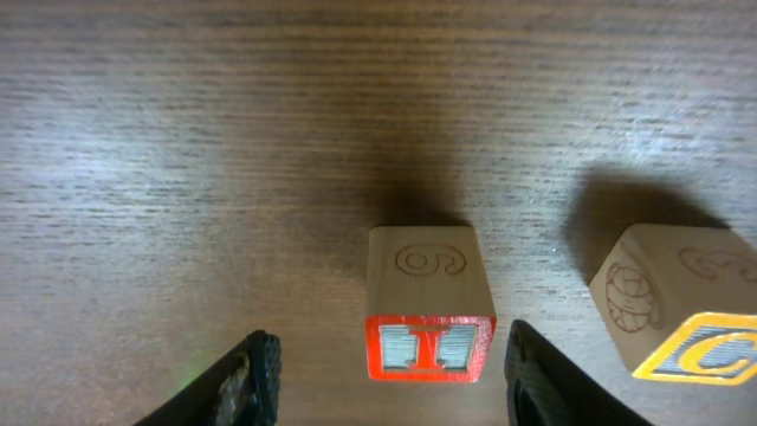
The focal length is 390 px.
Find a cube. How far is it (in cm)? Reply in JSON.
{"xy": [432, 315], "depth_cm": 8.7}
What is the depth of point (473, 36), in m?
0.077
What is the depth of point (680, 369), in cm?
9.8
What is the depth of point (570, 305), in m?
0.131
